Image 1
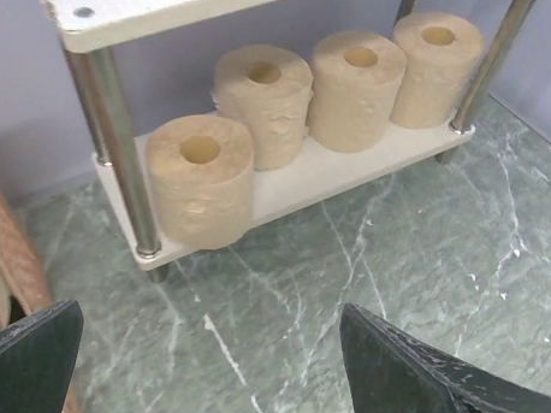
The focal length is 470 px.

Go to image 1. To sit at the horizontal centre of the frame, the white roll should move left.
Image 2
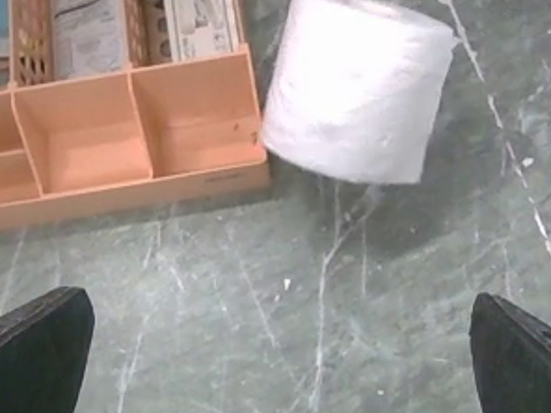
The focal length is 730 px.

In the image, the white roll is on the right.
